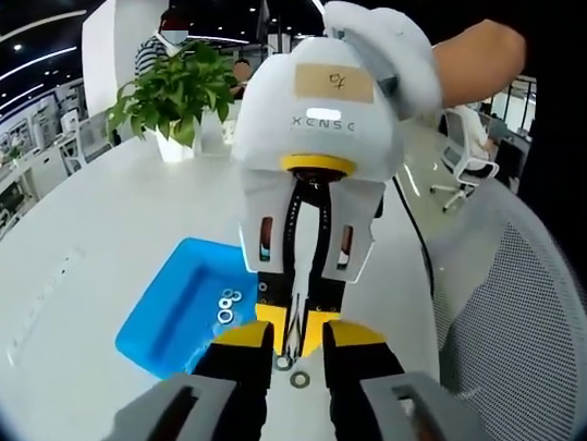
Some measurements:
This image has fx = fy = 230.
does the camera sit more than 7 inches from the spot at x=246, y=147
Nope
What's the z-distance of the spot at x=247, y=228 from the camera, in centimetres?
I'd say 13.7 centimetres.
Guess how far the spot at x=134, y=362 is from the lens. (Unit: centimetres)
It's roughly 13.8 centimetres from the lens.
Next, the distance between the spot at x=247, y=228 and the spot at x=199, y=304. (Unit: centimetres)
I get 17.1 centimetres.
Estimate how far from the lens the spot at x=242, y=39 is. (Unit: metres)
3.740 metres.
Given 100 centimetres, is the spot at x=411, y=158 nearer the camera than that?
Nope
